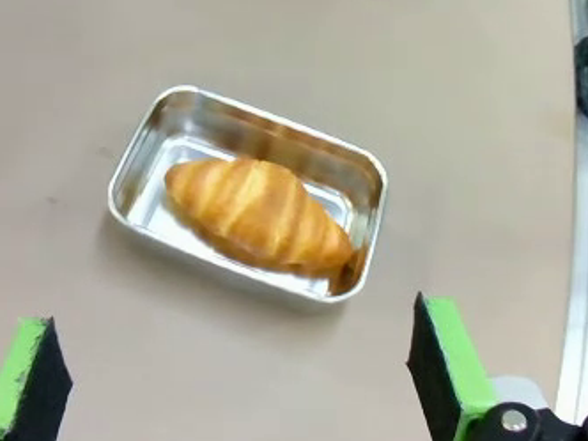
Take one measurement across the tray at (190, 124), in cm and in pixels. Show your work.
Actual size ≈ 12.5 cm
Opposite edges: (221, 276), (281, 117)
Apparent size = √((281 - 221)² + (276 - 117)²) = 170 px
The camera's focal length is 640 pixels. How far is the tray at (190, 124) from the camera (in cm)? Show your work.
Distance from the camera = focal length × actual size / apparent size = 640 × 12.5 / 170 = 47.1 cm
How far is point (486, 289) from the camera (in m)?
0.49
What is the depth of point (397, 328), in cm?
45.8
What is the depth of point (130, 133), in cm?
52.0
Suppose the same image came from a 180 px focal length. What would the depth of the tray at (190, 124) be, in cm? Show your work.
Distance from the camera = focal length × actual size / apparent size = 180 × 12.5 / 170 = 13.2 cm
